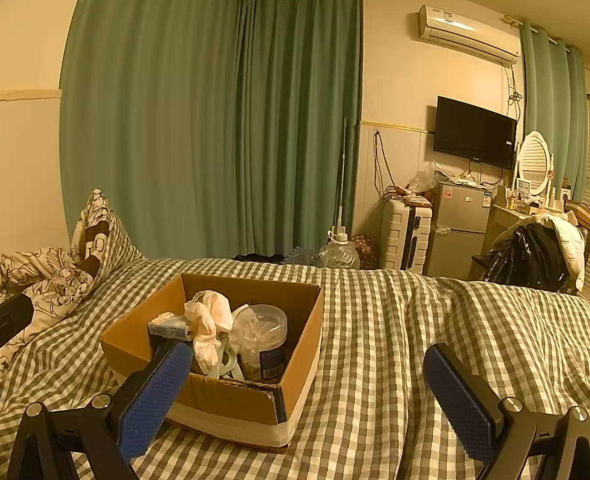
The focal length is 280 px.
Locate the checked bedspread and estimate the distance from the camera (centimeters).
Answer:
(377,411), 26.9 centimeters

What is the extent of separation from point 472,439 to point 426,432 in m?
0.224

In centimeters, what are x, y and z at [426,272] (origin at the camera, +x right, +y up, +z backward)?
(88.4, -20.7, -174.1)

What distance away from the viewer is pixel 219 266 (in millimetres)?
613

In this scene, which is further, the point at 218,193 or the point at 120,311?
the point at 218,193

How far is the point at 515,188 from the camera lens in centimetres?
166.8

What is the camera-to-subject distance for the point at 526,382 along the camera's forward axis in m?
0.197

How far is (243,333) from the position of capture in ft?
1.058

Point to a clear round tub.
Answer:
(261, 333)

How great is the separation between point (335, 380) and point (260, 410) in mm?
154

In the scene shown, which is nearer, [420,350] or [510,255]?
[420,350]

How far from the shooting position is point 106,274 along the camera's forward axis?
518 millimetres

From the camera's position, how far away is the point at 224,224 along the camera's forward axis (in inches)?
78.44

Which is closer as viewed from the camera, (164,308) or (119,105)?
(164,308)

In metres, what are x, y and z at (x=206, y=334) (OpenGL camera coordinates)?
(-0.100, -0.103, -0.290)

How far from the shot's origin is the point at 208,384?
0.658ft

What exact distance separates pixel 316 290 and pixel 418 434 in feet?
0.709

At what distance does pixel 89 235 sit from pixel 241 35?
205.3cm

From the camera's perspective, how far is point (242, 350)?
316 mm
